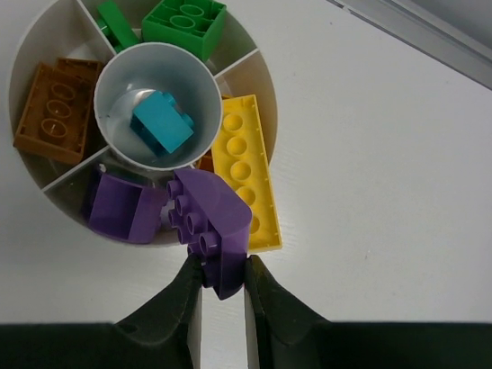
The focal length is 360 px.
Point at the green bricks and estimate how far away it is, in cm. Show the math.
Pixel: (183, 16)
Edge pixels: (151, 9), (220, 34)
Apparent size = √((220 - 151)² + (34 - 9)²) = 73 px
True size ≈ 4.0 cm
Distance from the camera = focal length × true size / apparent size = 360 × 4.0 / 73 = 19.7 cm
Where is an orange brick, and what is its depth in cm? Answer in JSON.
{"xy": [53, 111], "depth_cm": 19.3}
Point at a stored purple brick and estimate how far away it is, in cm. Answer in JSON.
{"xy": [120, 210], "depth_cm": 19.7}
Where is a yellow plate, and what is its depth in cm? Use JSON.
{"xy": [246, 165], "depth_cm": 20.9}
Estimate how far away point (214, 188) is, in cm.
14.8
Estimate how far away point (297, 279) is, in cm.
33.9
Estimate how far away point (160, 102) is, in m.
0.197
